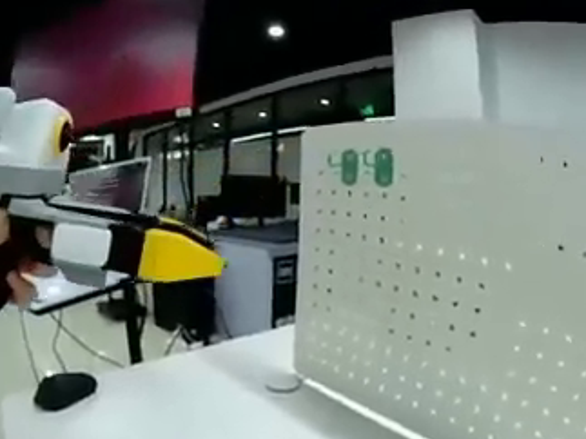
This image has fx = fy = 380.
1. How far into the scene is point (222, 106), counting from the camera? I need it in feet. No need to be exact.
17ft
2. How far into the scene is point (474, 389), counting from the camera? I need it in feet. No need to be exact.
1ft
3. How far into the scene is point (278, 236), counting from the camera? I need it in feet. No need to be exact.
9ft
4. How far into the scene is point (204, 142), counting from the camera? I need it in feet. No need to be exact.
18ft
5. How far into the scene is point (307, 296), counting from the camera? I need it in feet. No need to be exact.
2ft
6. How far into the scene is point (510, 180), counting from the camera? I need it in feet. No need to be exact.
1ft
